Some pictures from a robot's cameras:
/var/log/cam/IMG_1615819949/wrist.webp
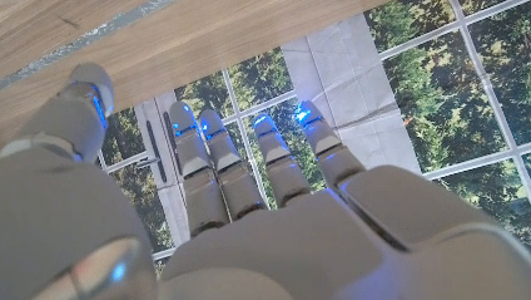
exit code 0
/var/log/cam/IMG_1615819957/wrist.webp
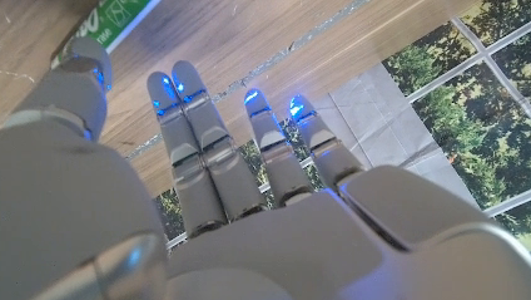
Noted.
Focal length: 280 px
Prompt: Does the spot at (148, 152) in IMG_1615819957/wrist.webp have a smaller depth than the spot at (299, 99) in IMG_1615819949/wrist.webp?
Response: Yep.

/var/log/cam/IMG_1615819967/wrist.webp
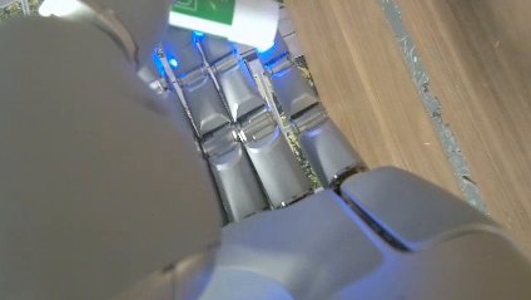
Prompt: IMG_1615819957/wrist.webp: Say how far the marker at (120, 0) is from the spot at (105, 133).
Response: 162 mm.

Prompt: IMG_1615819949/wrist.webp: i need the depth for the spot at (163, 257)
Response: 598 mm.

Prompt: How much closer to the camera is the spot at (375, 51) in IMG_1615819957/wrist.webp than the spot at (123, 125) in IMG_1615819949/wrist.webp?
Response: 153 mm.

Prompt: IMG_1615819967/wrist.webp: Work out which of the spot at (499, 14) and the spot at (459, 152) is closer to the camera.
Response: The spot at (499, 14).

